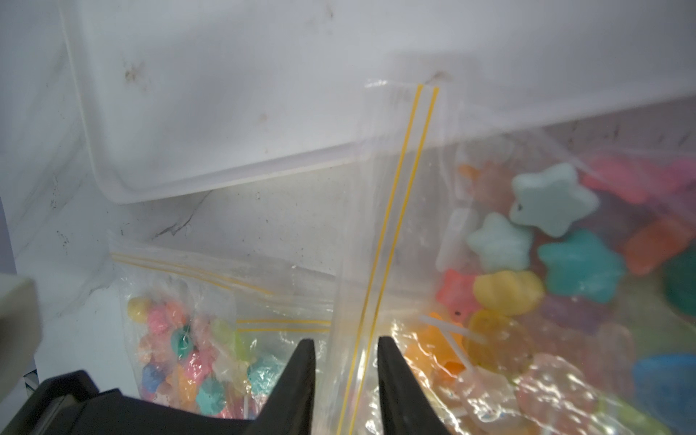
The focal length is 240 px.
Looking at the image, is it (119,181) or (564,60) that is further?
(119,181)

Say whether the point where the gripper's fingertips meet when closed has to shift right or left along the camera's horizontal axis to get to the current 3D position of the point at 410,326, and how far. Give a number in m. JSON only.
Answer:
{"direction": "right", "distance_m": 0.033}

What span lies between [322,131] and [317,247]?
0.202ft

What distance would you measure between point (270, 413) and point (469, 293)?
0.09m

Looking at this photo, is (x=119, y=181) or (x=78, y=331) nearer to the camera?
(x=119, y=181)

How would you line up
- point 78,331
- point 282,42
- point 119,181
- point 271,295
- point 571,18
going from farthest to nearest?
point 78,331, point 119,181, point 271,295, point 282,42, point 571,18

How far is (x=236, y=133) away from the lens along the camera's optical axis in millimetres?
154

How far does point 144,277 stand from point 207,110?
0.507 feet

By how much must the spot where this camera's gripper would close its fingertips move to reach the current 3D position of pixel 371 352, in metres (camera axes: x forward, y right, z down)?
(0.040, 0.015, 0.021)

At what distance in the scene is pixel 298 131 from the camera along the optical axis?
0.14 meters

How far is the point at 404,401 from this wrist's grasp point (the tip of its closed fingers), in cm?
3.5

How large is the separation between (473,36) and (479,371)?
12.9 cm

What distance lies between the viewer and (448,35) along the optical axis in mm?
103

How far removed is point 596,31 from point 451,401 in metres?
0.15

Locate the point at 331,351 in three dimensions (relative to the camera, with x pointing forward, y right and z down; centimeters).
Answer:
(14.5, -0.7, 7.7)

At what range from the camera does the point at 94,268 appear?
256 millimetres

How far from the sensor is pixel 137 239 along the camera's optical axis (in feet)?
0.71

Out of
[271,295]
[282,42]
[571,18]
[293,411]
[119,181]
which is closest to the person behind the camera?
[293,411]

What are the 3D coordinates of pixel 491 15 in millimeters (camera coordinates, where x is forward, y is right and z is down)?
(96, 59, -73)

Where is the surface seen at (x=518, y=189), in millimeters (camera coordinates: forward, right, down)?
(100, 72, -9)

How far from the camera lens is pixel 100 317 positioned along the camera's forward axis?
26.3cm

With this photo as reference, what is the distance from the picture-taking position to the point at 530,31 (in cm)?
9.3

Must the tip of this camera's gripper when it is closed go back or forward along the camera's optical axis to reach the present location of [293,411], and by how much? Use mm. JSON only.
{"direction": "back", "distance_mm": 32}

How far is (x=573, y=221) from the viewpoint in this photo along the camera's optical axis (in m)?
0.09

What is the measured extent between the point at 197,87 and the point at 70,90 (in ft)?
0.59

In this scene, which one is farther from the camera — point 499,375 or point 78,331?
point 78,331

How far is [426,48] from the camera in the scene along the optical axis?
0.350 ft
